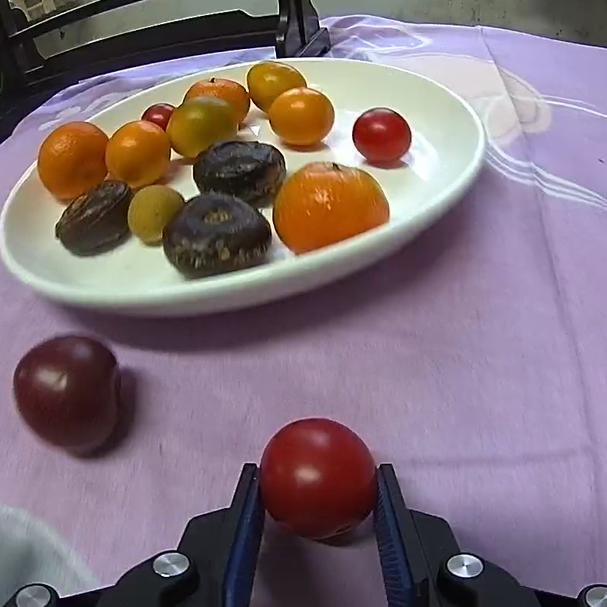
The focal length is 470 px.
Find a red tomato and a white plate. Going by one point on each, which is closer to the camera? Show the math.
Red tomato: pixel (314, 471), depth ≈ 10.4 cm
White plate: pixel (130, 267), depth ≈ 19.3 cm
Comparison: 10.4 < 19.3
Closer to the camera: red tomato
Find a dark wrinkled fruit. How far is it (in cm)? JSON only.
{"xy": [213, 233], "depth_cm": 16.6}
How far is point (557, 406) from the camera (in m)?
0.140
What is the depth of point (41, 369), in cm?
12.7
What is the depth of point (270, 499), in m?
0.108
